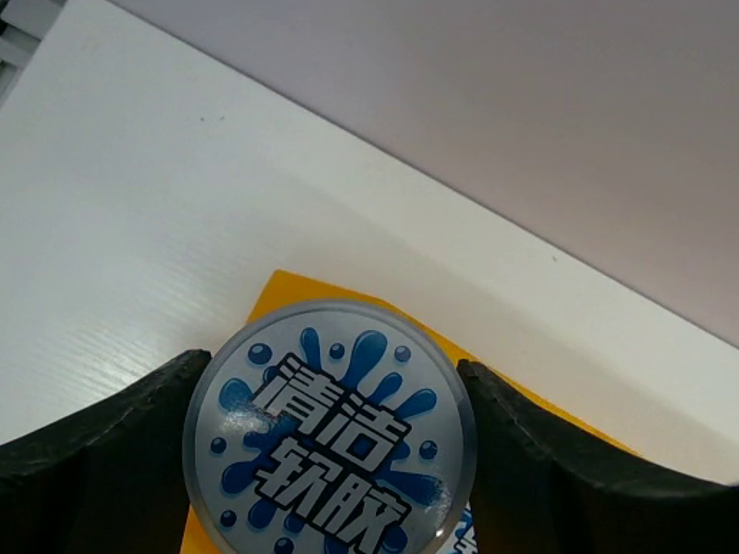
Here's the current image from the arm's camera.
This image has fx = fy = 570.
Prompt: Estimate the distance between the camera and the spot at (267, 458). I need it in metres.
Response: It's 0.11 metres away.

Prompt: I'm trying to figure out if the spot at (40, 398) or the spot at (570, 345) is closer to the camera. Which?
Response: the spot at (40, 398)

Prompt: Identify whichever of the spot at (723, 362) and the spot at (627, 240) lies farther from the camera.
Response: The spot at (723, 362) is more distant.

